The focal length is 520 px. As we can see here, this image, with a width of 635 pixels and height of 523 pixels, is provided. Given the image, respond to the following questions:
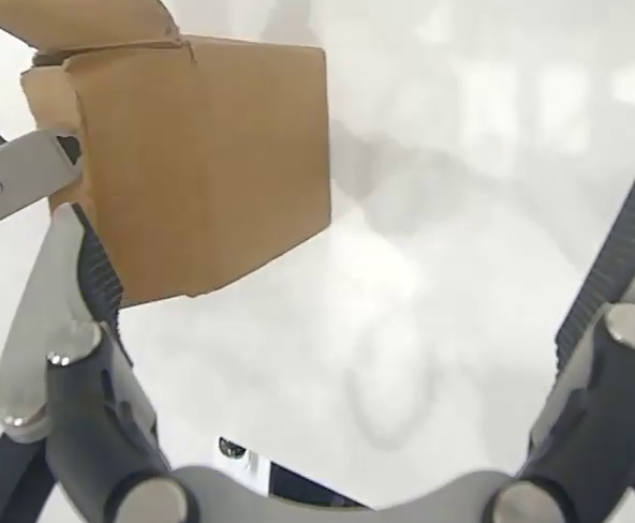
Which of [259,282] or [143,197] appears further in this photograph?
[259,282]

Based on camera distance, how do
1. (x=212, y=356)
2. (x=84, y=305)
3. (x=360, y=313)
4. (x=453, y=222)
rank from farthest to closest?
(x=212, y=356), (x=360, y=313), (x=453, y=222), (x=84, y=305)

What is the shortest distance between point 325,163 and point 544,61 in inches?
3.70

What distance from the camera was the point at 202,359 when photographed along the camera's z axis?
1.002 ft

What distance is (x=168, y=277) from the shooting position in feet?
0.58

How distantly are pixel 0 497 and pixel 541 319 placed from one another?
0.583 feet

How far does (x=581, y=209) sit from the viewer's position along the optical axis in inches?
6.95

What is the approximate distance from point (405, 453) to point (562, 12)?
0.651 feet

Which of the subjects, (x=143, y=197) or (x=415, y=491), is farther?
(x=415, y=491)

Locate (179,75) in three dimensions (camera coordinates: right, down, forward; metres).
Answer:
(-0.041, -0.056, 0.151)

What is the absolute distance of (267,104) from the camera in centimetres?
18.1

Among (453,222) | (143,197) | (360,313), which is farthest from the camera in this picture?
(360,313)

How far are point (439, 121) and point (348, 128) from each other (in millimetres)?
39

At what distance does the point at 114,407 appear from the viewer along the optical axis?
80 mm

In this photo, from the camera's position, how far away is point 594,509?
2.47 inches

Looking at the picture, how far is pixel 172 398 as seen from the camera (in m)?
0.33

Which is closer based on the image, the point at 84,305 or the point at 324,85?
the point at 84,305

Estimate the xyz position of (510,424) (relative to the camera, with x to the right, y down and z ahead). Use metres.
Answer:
(0.080, 0.066, 0.219)

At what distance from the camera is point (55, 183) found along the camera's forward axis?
173 millimetres

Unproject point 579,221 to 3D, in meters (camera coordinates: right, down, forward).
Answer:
(0.094, -0.014, 0.178)

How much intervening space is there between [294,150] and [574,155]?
3.99 inches

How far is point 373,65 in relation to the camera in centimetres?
19.7

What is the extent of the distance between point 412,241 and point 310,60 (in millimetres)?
85
